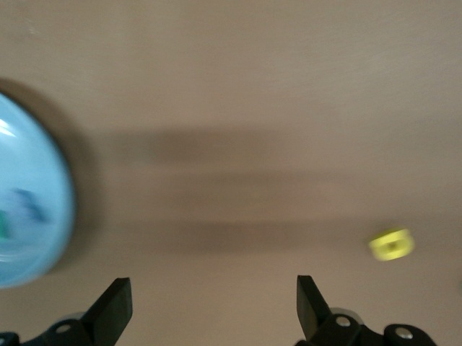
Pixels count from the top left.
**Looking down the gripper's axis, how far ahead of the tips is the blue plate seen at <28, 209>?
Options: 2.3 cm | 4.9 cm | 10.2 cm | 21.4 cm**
10.2 cm

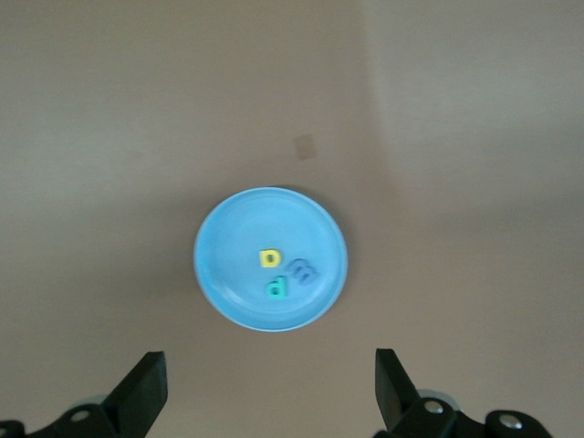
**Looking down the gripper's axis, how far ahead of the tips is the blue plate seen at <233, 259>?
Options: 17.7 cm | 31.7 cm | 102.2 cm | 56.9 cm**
31.7 cm

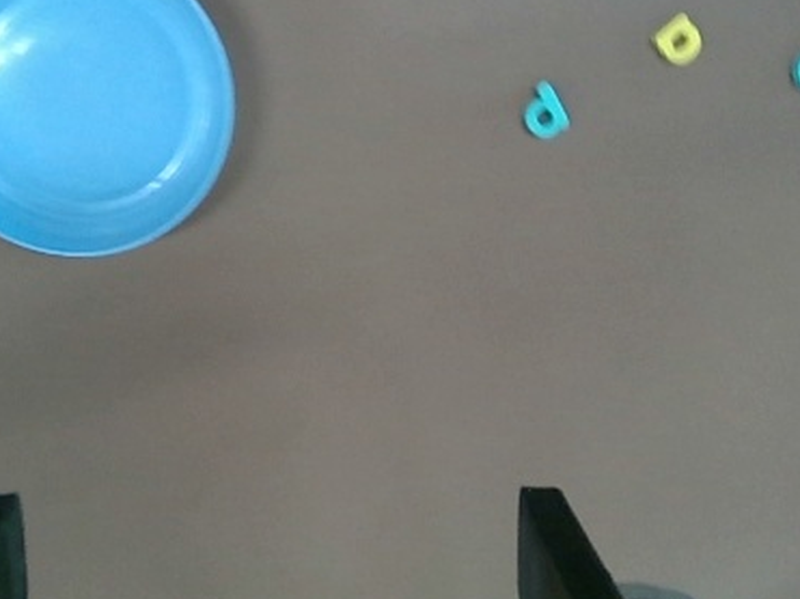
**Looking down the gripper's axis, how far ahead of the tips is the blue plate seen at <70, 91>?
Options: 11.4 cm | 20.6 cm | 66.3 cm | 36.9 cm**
36.9 cm

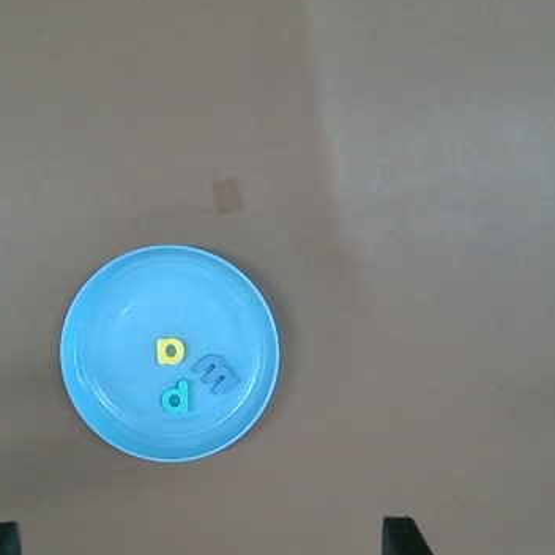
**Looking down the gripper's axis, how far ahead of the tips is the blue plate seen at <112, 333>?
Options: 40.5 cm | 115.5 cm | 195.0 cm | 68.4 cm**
40.5 cm

